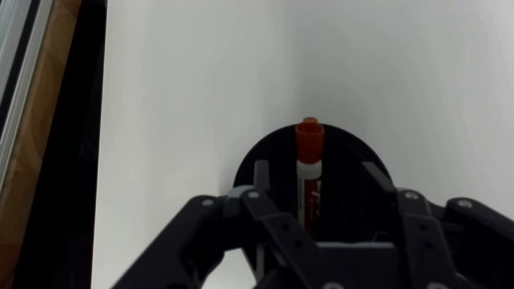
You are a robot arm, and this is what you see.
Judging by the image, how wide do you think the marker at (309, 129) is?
About 1.4 cm, judging by the image.
